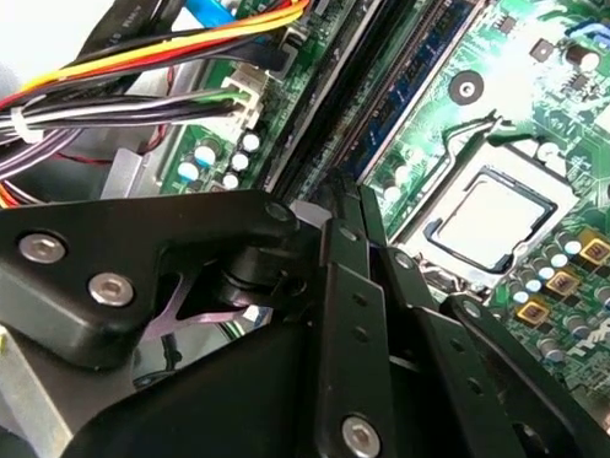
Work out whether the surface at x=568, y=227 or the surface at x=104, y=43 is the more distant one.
surface at x=568, y=227
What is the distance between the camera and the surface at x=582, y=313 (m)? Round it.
0.21
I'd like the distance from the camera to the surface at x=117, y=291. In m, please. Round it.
0.08
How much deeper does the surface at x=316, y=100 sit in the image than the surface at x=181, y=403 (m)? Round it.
0.09
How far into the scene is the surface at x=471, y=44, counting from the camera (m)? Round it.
0.16
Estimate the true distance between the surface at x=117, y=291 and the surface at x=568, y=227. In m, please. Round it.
0.18
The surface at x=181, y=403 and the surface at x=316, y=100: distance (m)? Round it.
0.12
